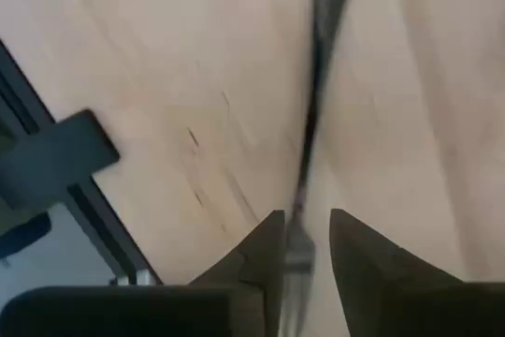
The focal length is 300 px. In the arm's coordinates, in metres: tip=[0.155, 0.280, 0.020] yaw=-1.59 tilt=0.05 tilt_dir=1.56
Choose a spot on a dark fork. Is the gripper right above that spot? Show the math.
Dark fork: at (306, 165)
Going straight down, the gripper lands at: (307, 186)
Gap right in the image ≈ -0.001 m
Gap up in the image ≈ 0.010 m
Image right, in the arm's axes = (cos(yaw), sin(yaw)) = (cos(-1.59), sin(-1.59)) = (-0.019, -1.000)
Image up, in the arm's axes = (-sin(yaw), cos(yaw)) = (1.000, -0.019)
Move = gap right × image right + gap up × image up = -0.001 × (-0.019, -1.000) + 0.010 × (1.000, -0.019) = (0.010, 0.001) m
New position = tip + move = (0.155, 0.280) + (0.010, 0.001) = (0.165, 0.281) m
Distance to move = √(0.010² + 0.001²) = 0.010 m
Lined up (within 0.02 m)? 0.010 < 0.02, so yes
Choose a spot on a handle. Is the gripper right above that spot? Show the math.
Handle: at (310, 111)
Going straight down, the gripper lands at: (307, 186)
Gap right in the image ≈ 0.000 m
Gap up in the image ≈ 0.034 m
Image right, in the arm's axes = (cos(yaw), sin(yaw)) = (cos(-1.59), sin(-1.59)) = (-0.019, -1.000)
Image up, in the arm's axes = (-sin(yaw), cos(yaw)) = (1.000, -0.019)
Move = gap right × image right + gap up × image up = 0.000 × (-0.019, -1.000) + 0.034 × (1.000, -0.019) = (0.034, -0.001) m
New position = tip + move = (0.155, 0.280) + (0.034, -0.001) = (0.189, 0.279) m
Distance to move = √(0.034² + (-0.001)²) = 0.034 m
Lined up (within 0.02 m)? 0.034 ≥ 0.02, so no
